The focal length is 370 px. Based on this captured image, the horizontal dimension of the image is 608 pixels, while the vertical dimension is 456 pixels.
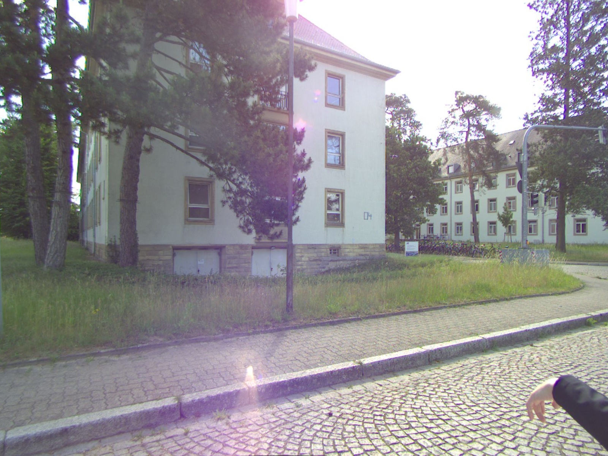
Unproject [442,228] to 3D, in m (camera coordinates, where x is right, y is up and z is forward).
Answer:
(24.80, -0.01, 68.80)

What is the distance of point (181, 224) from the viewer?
1796 cm

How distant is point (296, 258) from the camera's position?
21533mm

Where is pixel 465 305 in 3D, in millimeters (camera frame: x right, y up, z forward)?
(3246, -1500, 7721)

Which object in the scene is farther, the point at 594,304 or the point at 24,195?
the point at 24,195

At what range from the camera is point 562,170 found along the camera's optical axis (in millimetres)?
27423

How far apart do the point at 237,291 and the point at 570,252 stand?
92.2ft

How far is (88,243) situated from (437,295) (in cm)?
3002

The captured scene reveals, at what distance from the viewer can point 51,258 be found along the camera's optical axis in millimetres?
10857

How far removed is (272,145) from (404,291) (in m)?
4.74

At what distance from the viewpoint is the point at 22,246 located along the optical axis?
70.3 ft

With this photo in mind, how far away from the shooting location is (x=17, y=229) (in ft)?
132

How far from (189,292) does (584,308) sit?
8.11 m

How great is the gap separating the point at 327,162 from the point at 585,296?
50.4 feet

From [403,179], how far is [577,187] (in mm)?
13507

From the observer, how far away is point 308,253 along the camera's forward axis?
21.9m

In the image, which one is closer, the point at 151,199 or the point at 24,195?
the point at 24,195

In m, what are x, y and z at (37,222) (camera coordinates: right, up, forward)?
(-9.11, 0.20, 12.34)

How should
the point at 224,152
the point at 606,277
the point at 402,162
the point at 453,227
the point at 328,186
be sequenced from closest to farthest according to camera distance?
the point at 224,152 → the point at 606,277 → the point at 328,186 → the point at 402,162 → the point at 453,227

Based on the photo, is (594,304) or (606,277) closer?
(594,304)

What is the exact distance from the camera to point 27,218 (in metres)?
12.4

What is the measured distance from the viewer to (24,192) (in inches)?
485

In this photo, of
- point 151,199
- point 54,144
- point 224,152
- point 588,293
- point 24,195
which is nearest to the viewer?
point 224,152
